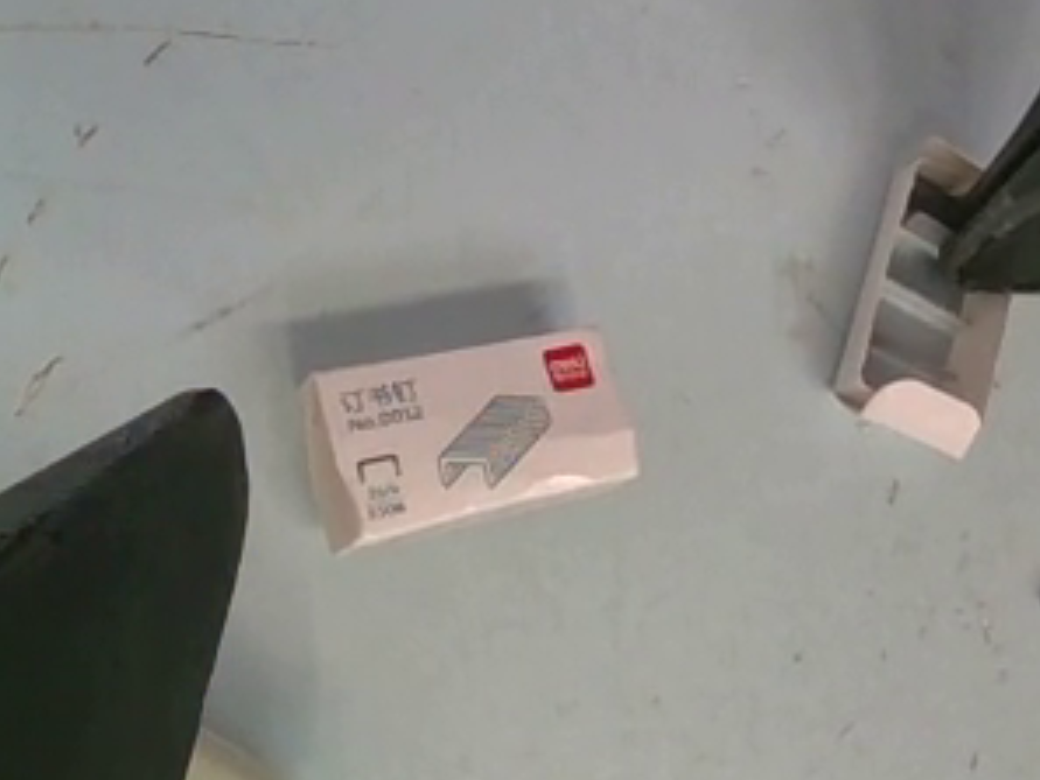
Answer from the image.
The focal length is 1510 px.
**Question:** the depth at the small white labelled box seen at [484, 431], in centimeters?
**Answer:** 26.2 centimeters.

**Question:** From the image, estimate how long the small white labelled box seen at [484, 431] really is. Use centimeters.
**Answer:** 5.6 centimeters.

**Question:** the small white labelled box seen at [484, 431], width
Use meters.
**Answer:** 0.029 meters.

